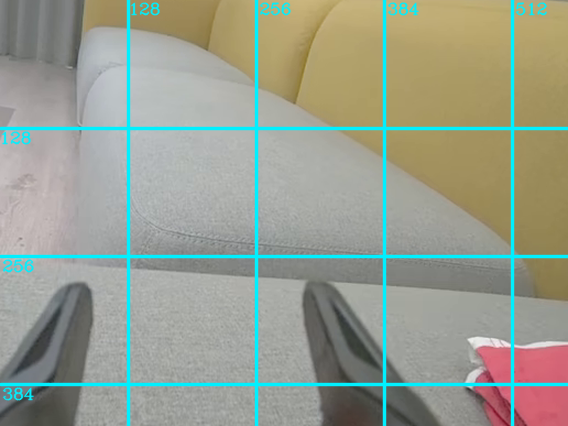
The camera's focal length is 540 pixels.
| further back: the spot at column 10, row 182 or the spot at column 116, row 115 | The spot at column 10, row 182. |
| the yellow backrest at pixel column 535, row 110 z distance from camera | 0.863 m. |
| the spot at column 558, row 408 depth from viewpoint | 0.269 m. |
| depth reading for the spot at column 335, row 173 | 0.788 m. |
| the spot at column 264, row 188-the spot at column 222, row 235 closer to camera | The spot at column 222, row 235. |
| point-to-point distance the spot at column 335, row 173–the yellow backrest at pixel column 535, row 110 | 0.316 m. |
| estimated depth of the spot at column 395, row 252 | 0.659 m. |
